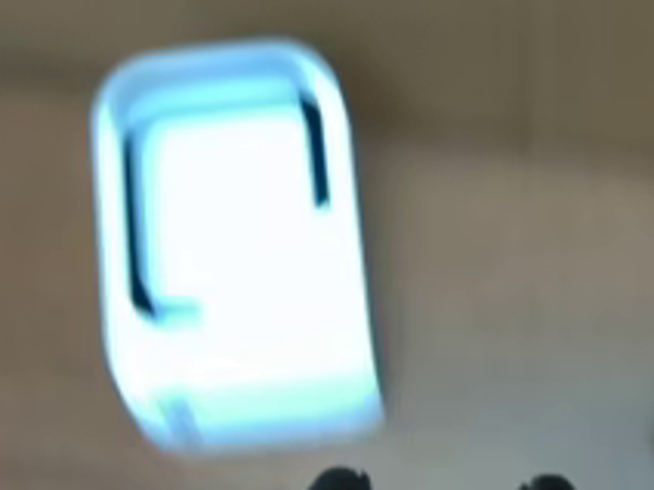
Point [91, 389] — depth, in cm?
The camera is 41.6 centimetres from point [91, 389].
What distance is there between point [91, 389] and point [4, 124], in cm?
Roughly 13.7 centimetres.
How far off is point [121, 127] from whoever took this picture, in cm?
36.0 centimetres or so.
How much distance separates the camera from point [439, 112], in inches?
Roughly 17.0 inches.
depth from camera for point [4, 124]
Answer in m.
Its depth is about 0.473 metres.
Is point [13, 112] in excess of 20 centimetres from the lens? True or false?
True.
